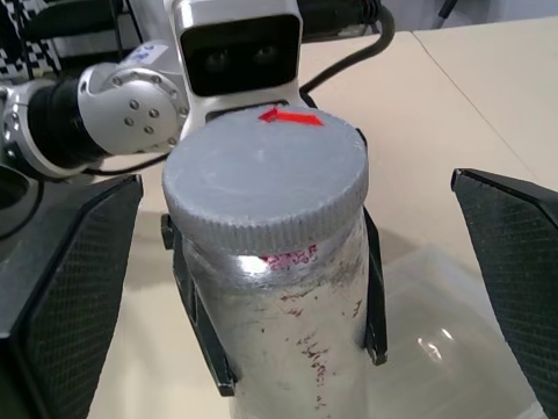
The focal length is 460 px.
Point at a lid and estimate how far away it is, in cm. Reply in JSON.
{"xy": [267, 181], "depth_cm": 9.6}
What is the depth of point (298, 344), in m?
0.104
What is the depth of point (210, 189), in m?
0.096
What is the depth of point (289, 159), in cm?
10.2
